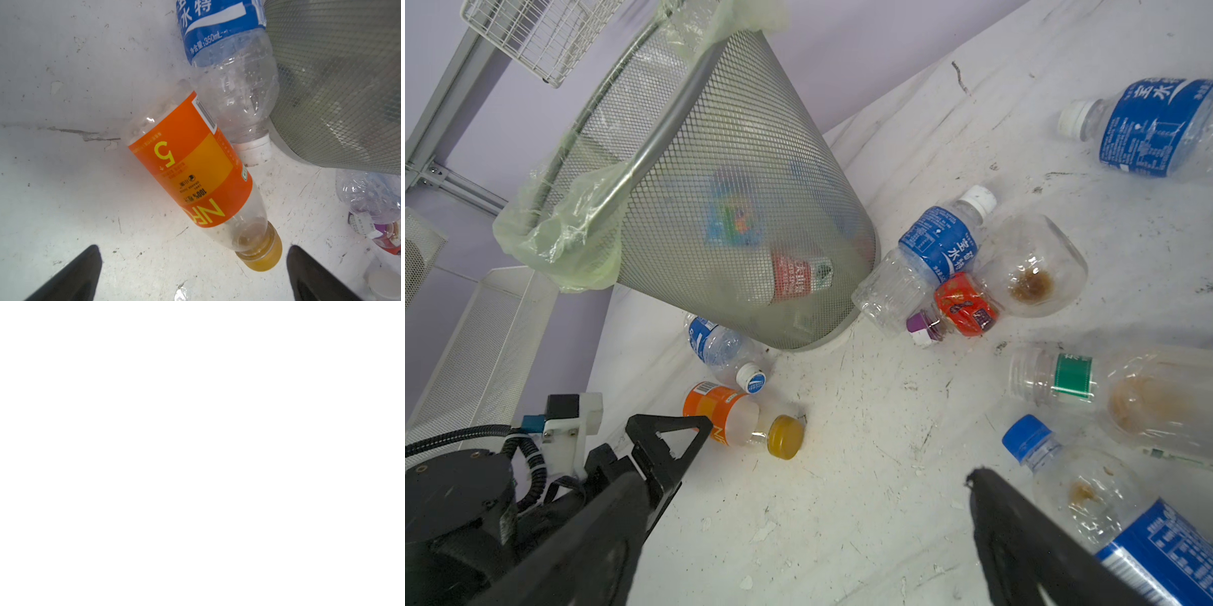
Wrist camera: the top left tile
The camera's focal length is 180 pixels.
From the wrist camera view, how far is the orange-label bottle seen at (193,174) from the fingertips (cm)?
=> 4.2
